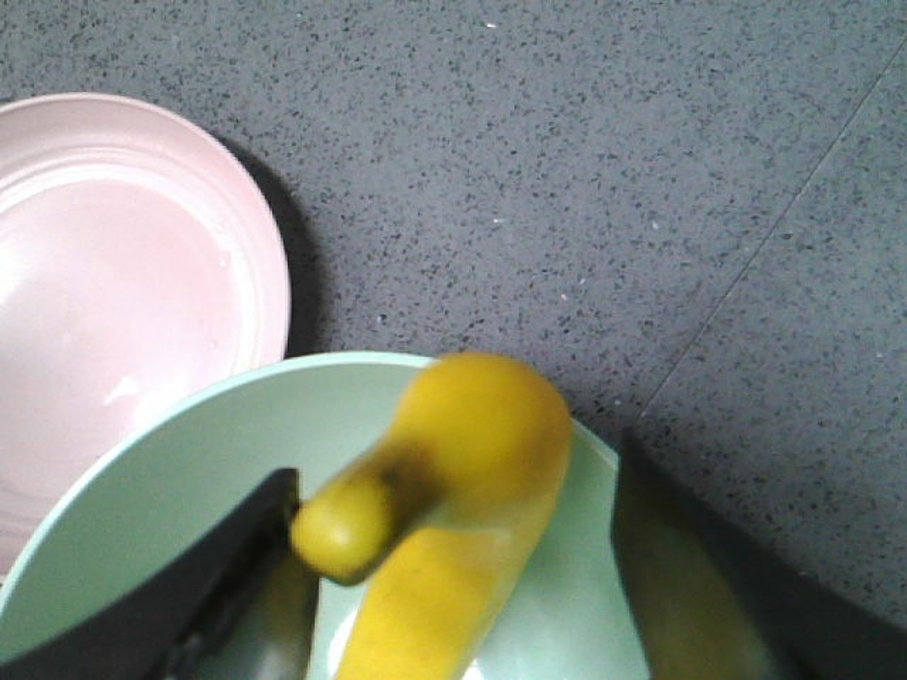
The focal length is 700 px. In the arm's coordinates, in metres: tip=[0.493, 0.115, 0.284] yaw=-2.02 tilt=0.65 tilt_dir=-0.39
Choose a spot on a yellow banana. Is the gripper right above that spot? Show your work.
Yellow banana: pixel (442, 510)
Spot straight below the gripper: (468, 515)
Gap right in the image ~ -0.005 m
Gap up in the image ~ 0.001 m
Image right, in the arm's axes = (cos(yaw), sin(yaw)) = (cos(-2.02), sin(-2.02)) = (-0.434, -0.901)
Image up, in the arm's axes = (-sin(yaw), cos(yaw)) = (0.901, -0.434)
Move = gap right * image right + gap up * image up = -0.005 * (-0.434, -0.901) + 0.001 * (0.901, -0.434) = (0.003, 0.004) m
Target = tip + move = (0.493, 0.115) + (0.003, 0.004) = (0.496, 0.119) m
Distance to move = sqrt(0.003**2 + 0.004**2) = 0.005 m
Lined up (within 0.02 m)? 0.005 < 0.02, so yes
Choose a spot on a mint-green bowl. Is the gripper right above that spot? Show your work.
Mint-green bowl: pixel (309, 411)
Spot straight below the gripper: (468, 515)
Gap right in the image ~ -0.050 m
Gap up in the image ~ 0.032 m
Image right, in the arm's axes = (cos(yaw), sin(yaw)) = (cos(-2.02), sin(-2.02)) = (-0.434, -0.901)
Image up, in the arm's axes = (-sin(yaw), cos(yaw)) = (0.901, -0.434)
Move = gap right * image right + gap up * image up = -0.050 * (-0.434, -0.901) + 0.032 * (0.901, -0.434) = (0.051, 0.031) m
Target = tip + move = (0.493, 0.115) + (0.051, 0.031) = (0.544, 0.146) m
Distance to move = sqrt(0.051**2 + 0.031**2) = 0.060 m
Lined up (within 0.02 m)? 0.060 >= 0.02, so no
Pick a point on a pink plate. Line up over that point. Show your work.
Pink plate: pixel (146, 289)
Spot straight below the gripper: (468, 515)
Gap right in the image ~ -0.140 m
Gap up in the image ~ 0.098 m
Image right, in the arm's axes = (cos(yaw), sin(yaw)) = (cos(-2.02), sin(-2.02)) = (-0.434, -0.901)
Image up, in the arm's axes = (-sin(yaw), cos(yaw)) = (0.901, -0.434)
Move = gap right * image right + gap up * image up = -0.140 * (-0.434, -0.901) + 0.098 * (0.901, -0.434) = (0.149, 0.084) m
Target = tip + move = (0.493, 0.115) + (0.149, 0.084) = (0.642, 0.199) m
Distance to move = sqrt(0.149**2 + 0.084**2) = 0.171 m
Lined up before moving (within 0.02 m)? 0.171 >= 0.02, so no
